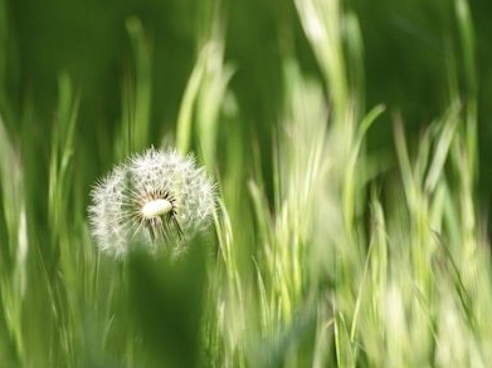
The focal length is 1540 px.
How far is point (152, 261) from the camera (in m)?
0.435
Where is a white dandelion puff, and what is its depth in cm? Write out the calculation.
Pixel: (151, 204)
Edges: (92, 227), (212, 180)
Size in the image = sqrt((212 - 92)^2 + (227 - 180)^2) = 129 px
True size ≈ 4.4 cm
Depth = focal length * true size / size in the image = 1540 * 4.4 / 129 = 52.5 cm
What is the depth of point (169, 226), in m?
0.502
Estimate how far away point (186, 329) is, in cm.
44.0
